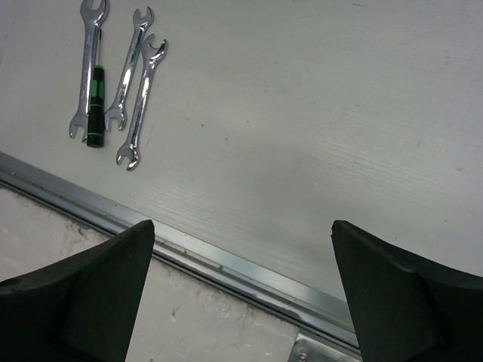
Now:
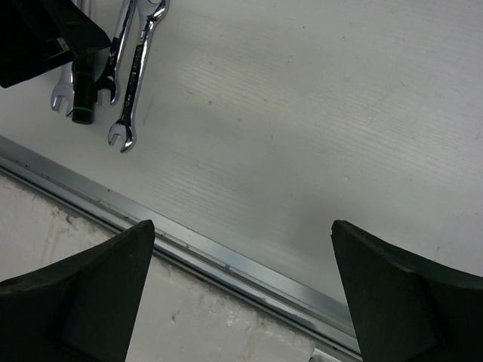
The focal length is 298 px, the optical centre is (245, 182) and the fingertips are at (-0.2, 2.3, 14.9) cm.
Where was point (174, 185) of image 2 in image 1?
[173, 196]
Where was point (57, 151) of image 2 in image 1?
[72, 173]
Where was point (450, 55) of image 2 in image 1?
[391, 81]
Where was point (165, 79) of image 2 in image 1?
[165, 108]
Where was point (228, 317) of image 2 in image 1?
[221, 310]
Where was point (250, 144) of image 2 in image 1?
[237, 158]
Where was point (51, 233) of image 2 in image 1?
[65, 244]
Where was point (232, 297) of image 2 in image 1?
[225, 293]
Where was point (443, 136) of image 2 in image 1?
[392, 145]
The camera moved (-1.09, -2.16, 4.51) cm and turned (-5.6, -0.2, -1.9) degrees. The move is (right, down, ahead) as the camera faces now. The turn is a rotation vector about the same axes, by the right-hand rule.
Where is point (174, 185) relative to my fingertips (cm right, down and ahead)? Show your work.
Match in image 1: (173, 196)
Lens distortion: small
Corrected for the turn = (173, 196) rotated by (5.6, 0.2, 1.9) degrees = (174, 164)
Disparity in y = 164 − 185 = -21 px
Pixels from centre = 164 − 182 = -18 px
Depth = (focal length × move down − pixels from centre × move ahead) ÷ disparity = (298 × (-2.16) − (-18) × 4.51) ÷ (-21) = (-643.68 − (-81.18)) ÷ (-21) = -562.5 ÷ (-21) = 26.8 cm
Right of the camera = (x − centre x) × depth ÷ focal length = (174 − 245) × 26.8 ÷ 298 = -6.4 cm
Down from the camera = (y − centre y) × depth ÷ focal length = (185 − 182) × 26.8 ÷ 298 = 0.3 cm
From the fingertips = (right, down, depth) − fingertips = (-6.4, 0.3, 26.8) − (-0.2, 2.3, 14.9) = (-6.2, -2.0, 11.9) cm
Between the fingers? no
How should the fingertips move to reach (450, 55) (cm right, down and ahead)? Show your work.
Match in image 1: (391, 81)
Lens distortion: small
Corrected for the turn = (391, 81) rotated by (5.6, 0.2, 1.9) degrees = (402, 52)
Disparity in x = 402 − 450 = -48 px
Pixels from centre = 402 − 245 = 157 px
Depth = (focal length × move right − pixels from centre × move ahead) ÷ disparity = (298 × (-1.09) − 157 × 4.51) ÷ (-48) = (-324.82 − 708.07) ÷ (-48) = -1032.89 ÷ (-48) = 21.5 cm
Right of the camera ≈ 15.0 cm
Down from the camera ≈ -9.4 cm
From the fingertips = (right, down, depth) − fingertips = (15.0, -9.4, 21.5) − (-0.2, 2.3, 14.9) = (15.2, -11.7, 6.6) cm
Between the fingers? no
